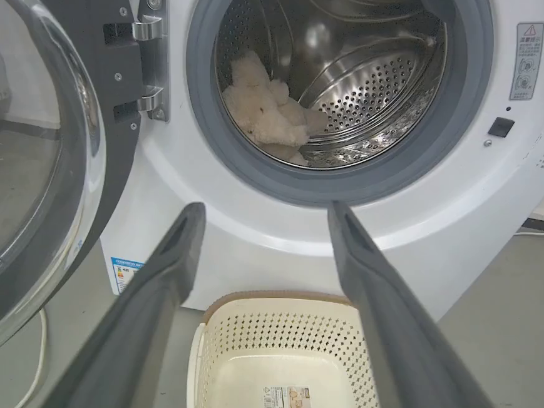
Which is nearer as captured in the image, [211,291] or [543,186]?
[543,186]

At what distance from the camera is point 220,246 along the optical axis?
18.90 inches

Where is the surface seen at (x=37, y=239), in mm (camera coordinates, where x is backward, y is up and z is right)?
(-262, -31, -203)

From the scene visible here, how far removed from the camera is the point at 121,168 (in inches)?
13.30

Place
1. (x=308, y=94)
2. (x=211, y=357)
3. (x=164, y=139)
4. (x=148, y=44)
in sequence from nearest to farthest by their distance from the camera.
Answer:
1. (x=148, y=44)
2. (x=164, y=139)
3. (x=211, y=357)
4. (x=308, y=94)

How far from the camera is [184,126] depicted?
0.388 meters

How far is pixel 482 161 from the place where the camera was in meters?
0.376

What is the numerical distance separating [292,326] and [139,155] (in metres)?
0.383

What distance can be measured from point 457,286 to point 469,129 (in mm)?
267

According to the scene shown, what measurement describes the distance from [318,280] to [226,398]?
0.807 feet

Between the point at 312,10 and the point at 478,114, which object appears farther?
the point at 312,10

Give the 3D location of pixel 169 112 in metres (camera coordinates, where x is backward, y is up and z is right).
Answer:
(-0.376, 0.113, -0.128)

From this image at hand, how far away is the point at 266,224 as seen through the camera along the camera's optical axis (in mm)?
469

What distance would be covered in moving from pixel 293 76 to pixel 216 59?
0.354 meters

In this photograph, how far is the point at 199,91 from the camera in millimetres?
356

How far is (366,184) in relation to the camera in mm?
420

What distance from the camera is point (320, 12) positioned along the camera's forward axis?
1.969ft

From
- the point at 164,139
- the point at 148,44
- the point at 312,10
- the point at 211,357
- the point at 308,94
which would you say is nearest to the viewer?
the point at 148,44

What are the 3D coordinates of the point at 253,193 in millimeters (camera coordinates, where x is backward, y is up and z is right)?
(-440, 16, -28)

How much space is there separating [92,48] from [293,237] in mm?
346

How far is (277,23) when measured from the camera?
61.9cm

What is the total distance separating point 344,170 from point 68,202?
36.1 centimetres

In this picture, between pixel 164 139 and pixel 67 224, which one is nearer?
pixel 67 224
